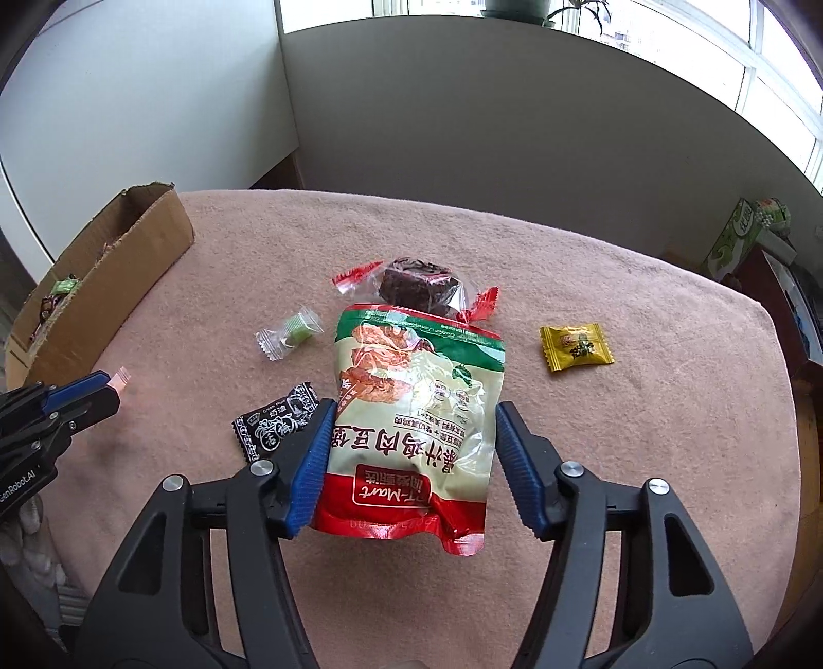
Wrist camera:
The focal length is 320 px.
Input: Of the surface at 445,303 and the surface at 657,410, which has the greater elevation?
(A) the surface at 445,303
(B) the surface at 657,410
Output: (A) the surface at 445,303
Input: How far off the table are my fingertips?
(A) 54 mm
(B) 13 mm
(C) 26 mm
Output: (C) 26 mm
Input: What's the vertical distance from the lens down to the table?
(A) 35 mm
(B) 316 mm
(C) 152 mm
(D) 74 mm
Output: (C) 152 mm
